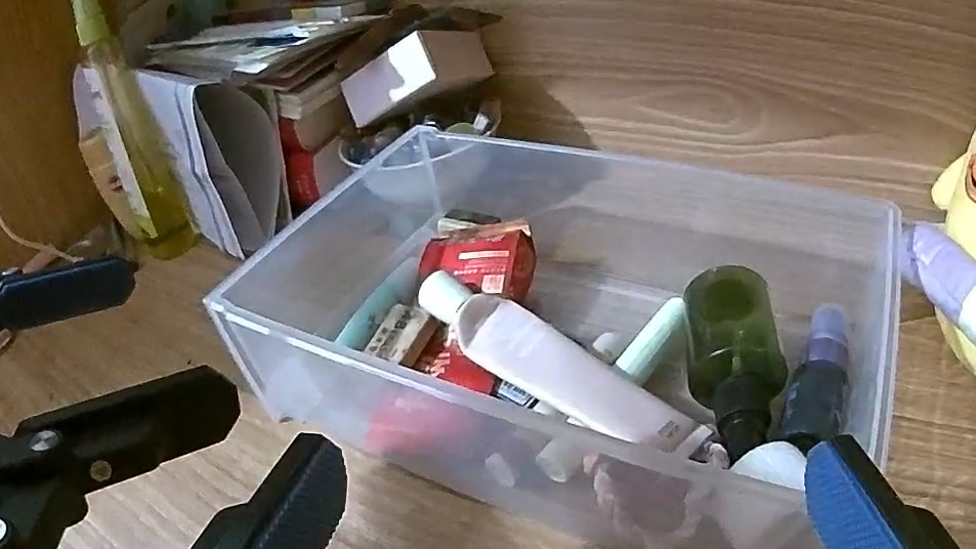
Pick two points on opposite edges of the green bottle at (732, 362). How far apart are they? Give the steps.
Actual span ~ 3.9 cm
Edge pixels: (687, 373), (780, 351)
Apparent span = sqrt((780 - 687)**2 + (373 - 351)**2) = 96 px
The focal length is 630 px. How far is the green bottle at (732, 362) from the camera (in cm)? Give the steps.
Depth = focal length * actual span / apparent span = 630 * 3.9 / 96 = 25.6 cm
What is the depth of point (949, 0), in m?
0.270
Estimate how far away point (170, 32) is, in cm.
42.8
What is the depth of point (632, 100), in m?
0.391
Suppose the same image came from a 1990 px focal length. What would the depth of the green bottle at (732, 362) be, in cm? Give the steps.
Depth = focal length * actual span / apparent span = 1990 * 3.9 / 96 = 80.8 cm
